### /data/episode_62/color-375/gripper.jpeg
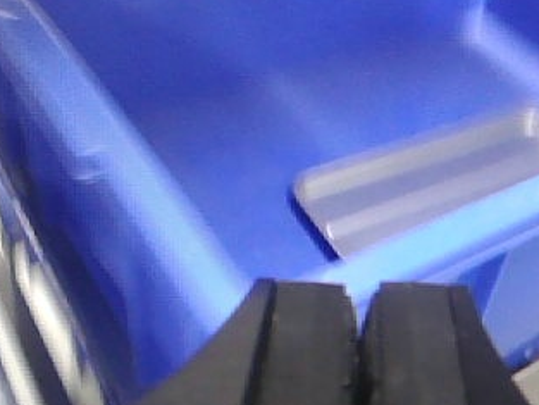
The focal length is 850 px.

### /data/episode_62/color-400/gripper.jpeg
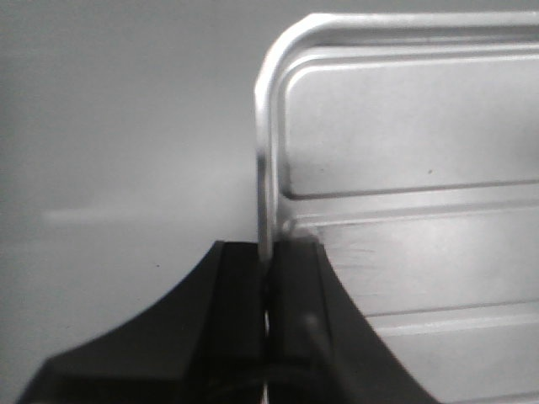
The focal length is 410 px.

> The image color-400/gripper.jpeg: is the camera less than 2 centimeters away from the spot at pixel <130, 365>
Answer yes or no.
no
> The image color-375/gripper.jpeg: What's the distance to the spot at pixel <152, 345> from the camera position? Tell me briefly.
36.4 centimeters or so.
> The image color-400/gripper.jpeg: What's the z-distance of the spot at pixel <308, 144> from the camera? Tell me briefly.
The depth is 13.0 centimeters.
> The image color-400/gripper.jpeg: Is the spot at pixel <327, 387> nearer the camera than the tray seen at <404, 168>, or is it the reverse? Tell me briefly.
Pretty sure it's the spot at pixel <327, 387>.
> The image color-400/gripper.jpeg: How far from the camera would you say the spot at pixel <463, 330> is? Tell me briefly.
It's about 14.9 centimeters away.
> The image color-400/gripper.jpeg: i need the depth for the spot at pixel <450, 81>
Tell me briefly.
13.0 centimeters.
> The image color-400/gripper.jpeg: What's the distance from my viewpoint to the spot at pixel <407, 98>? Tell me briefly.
It's roughly 13.1 centimeters from the lens.
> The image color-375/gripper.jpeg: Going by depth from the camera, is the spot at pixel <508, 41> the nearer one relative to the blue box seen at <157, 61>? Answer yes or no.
no
